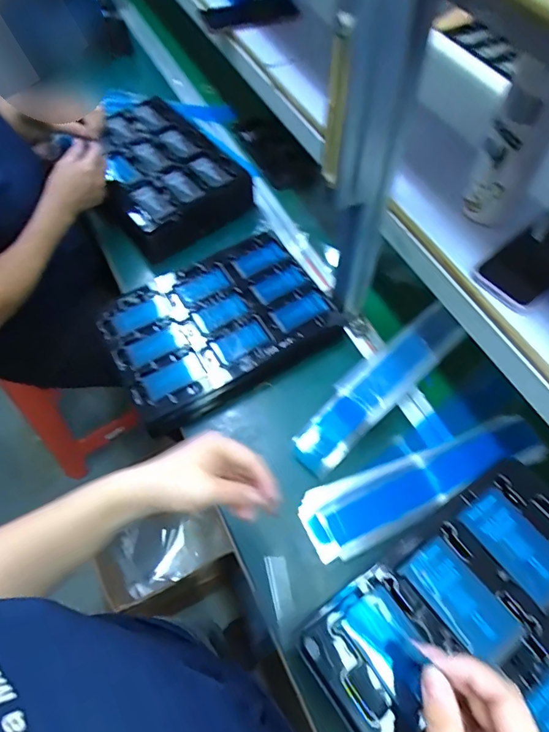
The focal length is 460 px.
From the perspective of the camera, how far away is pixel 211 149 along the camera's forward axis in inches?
32.98

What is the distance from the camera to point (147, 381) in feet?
2.185

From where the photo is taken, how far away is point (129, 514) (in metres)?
0.392

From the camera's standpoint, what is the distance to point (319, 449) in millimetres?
638

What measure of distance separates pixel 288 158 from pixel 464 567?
799 mm

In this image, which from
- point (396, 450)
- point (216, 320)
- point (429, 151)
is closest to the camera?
point (429, 151)

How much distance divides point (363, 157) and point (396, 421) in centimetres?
35.1

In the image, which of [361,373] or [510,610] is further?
[361,373]

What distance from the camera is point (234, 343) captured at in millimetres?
692

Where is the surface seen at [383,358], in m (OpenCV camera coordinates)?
(0.160, -0.010, 0.675)

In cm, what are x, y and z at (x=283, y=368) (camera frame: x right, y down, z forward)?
(1.4, 0.4, 70.6)

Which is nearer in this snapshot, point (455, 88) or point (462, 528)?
point (462, 528)

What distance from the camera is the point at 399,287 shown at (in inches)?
31.38

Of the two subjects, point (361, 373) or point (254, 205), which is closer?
point (361, 373)

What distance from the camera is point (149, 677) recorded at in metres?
0.227

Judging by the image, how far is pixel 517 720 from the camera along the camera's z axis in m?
0.248

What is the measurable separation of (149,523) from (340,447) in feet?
2.271

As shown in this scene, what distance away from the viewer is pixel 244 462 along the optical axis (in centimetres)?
41.5

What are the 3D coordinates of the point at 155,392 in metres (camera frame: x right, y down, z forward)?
(-0.170, 0.037, 0.662)

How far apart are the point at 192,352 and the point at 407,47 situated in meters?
0.443

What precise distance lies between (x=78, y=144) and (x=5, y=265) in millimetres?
230

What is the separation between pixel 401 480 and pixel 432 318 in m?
0.250

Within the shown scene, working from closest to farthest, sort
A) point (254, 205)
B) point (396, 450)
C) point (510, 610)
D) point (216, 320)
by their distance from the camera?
point (510, 610), point (396, 450), point (216, 320), point (254, 205)
